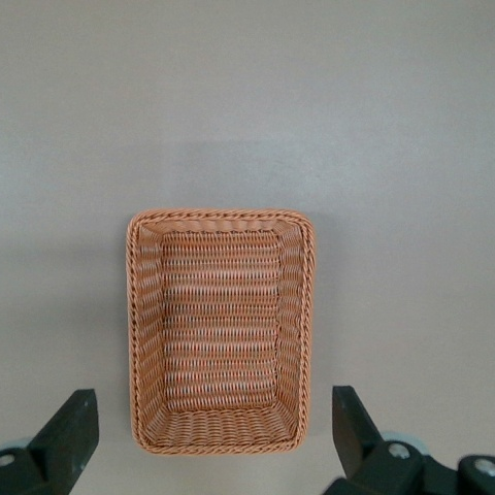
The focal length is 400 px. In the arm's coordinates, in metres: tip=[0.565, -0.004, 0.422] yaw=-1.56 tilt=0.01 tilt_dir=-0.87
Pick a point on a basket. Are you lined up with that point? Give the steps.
Basket: pixel (141, 330)
Where the gripper would land: (230, 258)
Offset right in the image: about -0.120 m
Offset up in the image: about -0.090 m
Image right, in the arm's axes = (cos(yaw), sin(yaw)) = (cos(-1.56), sin(-1.56)) = (0.011, -1.000)
Image up, in the arm's axes = (-sin(yaw), cos(yaw)) = (1.000, 0.011)
Move = offset right * image right + offset up * image up = -0.120 * (0.011, -1.000) + (-0.090) * (1.000, 0.011) = (-0.091, 0.119) m
Target = tip + move = (0.565, -0.004) + (-0.091, 0.119) = (0.474, 0.115) m
Distance to move = sqrt((-0.091)^2 + 0.119^2) = 0.150 m
Lined up (within 0.02 m)? 0.150 >= 0.02, so no
